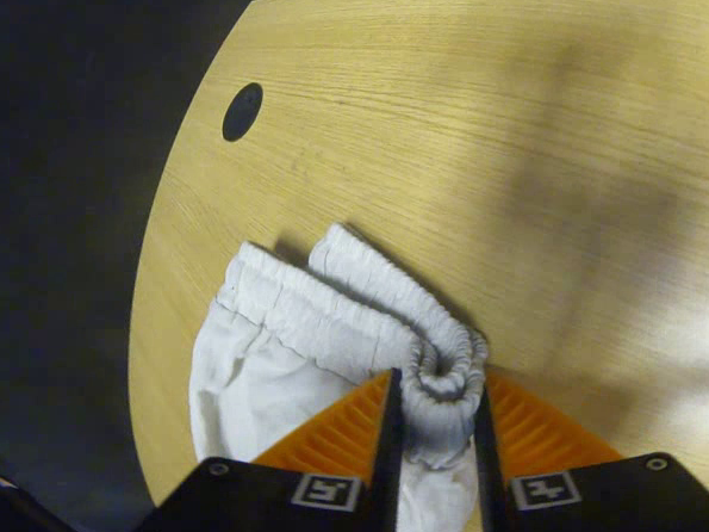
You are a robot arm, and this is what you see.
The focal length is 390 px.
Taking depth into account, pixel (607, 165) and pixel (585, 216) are 0.03 meters apart.
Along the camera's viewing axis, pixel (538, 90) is 0.14 meters out.
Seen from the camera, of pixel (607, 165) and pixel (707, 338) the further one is pixel (607, 165).
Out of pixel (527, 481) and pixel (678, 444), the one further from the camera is pixel (678, 444).
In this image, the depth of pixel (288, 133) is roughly 0.26 meters.
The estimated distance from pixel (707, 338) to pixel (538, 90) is 0.14 meters.
